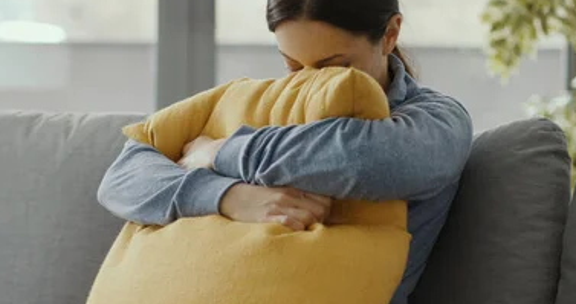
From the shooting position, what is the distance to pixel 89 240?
7.68 ft

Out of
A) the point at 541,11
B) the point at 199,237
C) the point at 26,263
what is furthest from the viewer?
the point at 541,11

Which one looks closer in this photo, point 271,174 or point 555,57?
point 271,174

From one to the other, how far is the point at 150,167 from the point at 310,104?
30 cm

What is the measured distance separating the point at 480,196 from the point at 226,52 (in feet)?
6.14

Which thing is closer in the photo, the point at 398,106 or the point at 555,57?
the point at 398,106

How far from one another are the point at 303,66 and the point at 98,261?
0.54 meters

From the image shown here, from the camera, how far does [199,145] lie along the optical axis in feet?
6.79

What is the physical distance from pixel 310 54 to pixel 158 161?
296 millimetres

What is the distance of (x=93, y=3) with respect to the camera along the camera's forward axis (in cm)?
379

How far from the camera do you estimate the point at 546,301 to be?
6.41ft

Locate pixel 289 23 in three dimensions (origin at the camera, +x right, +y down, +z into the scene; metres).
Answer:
(0.00, -0.19, 2.01)

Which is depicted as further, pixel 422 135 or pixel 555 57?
pixel 555 57

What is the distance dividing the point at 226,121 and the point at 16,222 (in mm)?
579

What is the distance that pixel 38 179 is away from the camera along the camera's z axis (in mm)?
2435

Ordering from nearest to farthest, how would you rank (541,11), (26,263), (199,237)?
(199,237) → (26,263) → (541,11)

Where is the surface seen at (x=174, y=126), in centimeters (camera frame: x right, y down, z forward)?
(-18, -4, 212)

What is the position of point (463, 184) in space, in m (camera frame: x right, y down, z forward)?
(0.27, 0.05, 2.04)

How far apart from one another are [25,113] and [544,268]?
113cm

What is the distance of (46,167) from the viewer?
2.44 m

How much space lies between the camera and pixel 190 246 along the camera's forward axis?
1.86 meters

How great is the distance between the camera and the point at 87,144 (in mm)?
2439

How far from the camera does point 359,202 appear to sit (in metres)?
1.85
